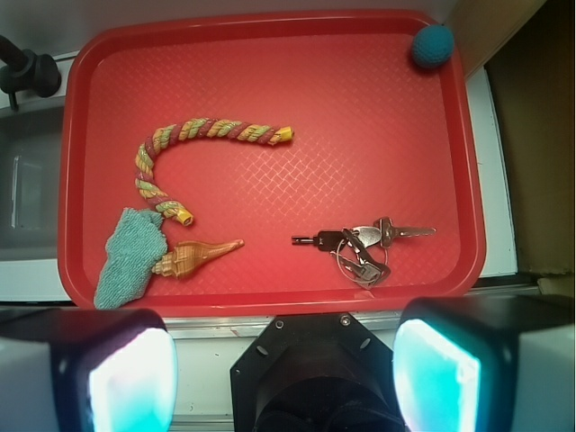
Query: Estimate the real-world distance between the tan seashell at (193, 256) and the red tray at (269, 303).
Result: 8.8 cm.
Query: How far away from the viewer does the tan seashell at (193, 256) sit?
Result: 29.6 cm.
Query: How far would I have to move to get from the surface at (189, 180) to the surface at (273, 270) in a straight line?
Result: 13.1 cm.
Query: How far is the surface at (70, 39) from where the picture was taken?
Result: 33.1 cm.
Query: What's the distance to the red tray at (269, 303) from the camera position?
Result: 28.7 cm.
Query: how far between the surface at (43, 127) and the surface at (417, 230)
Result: 44.4 cm.
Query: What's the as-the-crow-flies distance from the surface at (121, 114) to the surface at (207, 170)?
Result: 12.1 cm.
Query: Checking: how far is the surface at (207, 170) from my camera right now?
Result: 32.0 cm.
